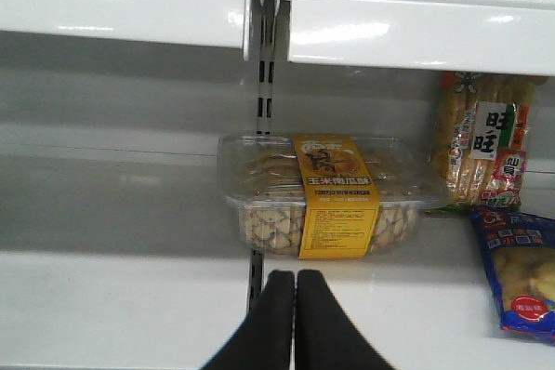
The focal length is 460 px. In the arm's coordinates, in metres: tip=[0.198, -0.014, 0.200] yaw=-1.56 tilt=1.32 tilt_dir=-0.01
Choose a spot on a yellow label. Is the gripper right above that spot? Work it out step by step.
Yellow label: at (341, 193)
Where the gripper would land: below the image
Error right in the image: about 0.059 m
Error up in the image: about 0.282 m
Image right, in the arm's axes = (cos(yaw), sin(yaw)) = (cos(-1.56), sin(-1.56)) = (0.011, -1.000)
Image up, in the arm's axes = (-sin(yaw), cos(yaw)) = (1.000, 0.011)
Move = error right * image right + error up * image up = 0.059 * (0.011, -1.000) + 0.282 * (1.000, 0.011) = (0.283, -0.056) m
Goal = tip + move = (0.198, -0.014) + (0.283, -0.056) = (0.481, -0.070) m
Length of the move = sqrt(0.283^2 + (-0.056)^2) = 0.288 m
Lined up (within 0.02 m)? 0.288 >= 0.02, so no
